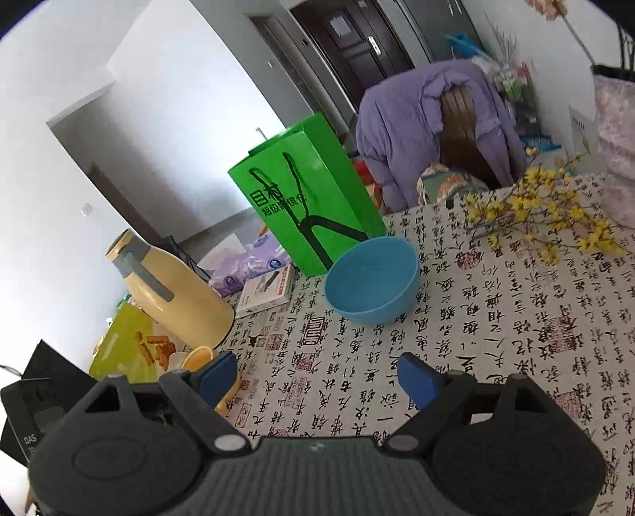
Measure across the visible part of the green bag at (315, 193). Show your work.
Real size ≈ 18.4 cm
Edges: (267, 225), (353, 168)
Apparent size = √((353 - 267)² + (225 - 168)²) = 103 px
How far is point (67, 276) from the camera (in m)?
1.819
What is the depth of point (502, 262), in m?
0.379
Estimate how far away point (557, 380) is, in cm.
23.7
